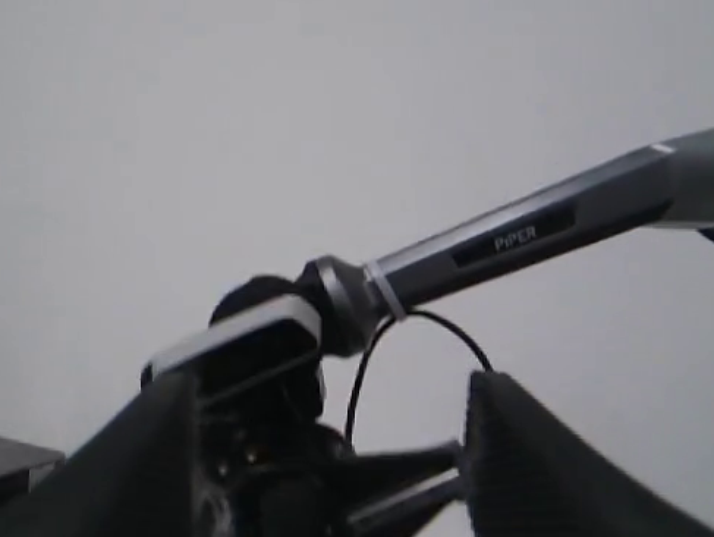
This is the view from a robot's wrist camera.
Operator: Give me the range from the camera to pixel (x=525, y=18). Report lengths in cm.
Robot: I'd estimate 75.4 cm.
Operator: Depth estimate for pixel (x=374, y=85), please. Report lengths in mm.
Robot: The depth is 806 mm.
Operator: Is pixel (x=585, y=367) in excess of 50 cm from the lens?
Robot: yes
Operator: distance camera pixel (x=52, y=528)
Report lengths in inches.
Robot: 2.9 in, roughly.
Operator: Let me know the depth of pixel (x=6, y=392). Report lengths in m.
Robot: I'd say 0.981 m.
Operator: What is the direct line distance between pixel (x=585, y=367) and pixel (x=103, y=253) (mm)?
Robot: Straight line: 596 mm.
